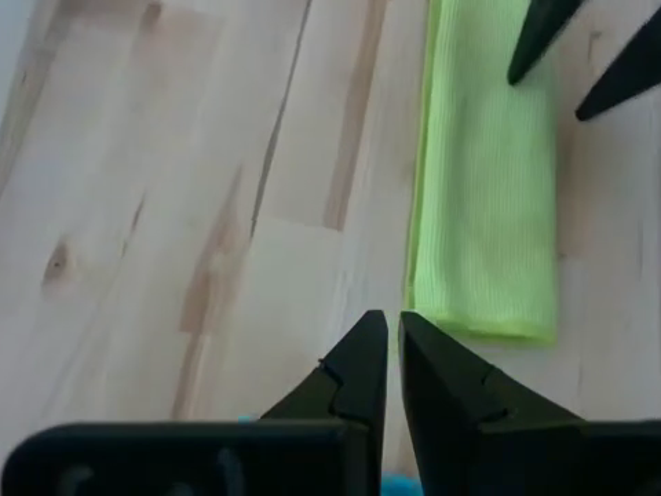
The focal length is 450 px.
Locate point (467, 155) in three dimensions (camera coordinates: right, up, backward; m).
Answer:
(0.076, 0.051, -0.243)

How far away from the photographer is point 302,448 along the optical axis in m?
0.035

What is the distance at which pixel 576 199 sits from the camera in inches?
9.55

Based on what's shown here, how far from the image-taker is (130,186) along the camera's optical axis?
221mm

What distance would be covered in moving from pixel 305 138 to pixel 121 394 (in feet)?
0.490

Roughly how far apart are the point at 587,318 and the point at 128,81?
0.269 meters

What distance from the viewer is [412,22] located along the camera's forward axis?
0.263 m

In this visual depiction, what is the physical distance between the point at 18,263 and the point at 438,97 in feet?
0.745

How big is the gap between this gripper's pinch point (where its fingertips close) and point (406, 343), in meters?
0.021

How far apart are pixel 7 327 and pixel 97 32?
0.510ft

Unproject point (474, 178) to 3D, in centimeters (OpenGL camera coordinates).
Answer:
(7.9, 3.8, -24.0)

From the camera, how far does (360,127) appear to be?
24.1 cm

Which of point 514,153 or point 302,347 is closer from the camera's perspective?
point 302,347

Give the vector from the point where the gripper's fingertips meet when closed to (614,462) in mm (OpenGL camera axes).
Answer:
(7, 3, 75)

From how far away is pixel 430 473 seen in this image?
0.250 ft

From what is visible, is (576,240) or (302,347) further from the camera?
(576,240)

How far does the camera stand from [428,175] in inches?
9.34

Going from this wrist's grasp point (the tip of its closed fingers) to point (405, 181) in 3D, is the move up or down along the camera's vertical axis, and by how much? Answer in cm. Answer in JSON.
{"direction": "up", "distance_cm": 5.6}

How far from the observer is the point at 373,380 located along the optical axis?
0.226ft

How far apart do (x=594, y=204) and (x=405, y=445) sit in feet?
0.549

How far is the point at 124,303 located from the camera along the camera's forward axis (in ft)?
0.678

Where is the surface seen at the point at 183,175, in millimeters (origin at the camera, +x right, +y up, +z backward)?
(-73, 36, -225)

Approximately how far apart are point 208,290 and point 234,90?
10.8 cm

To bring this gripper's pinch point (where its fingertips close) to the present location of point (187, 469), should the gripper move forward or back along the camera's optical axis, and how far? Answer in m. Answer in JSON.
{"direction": "back", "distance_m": 0.073}
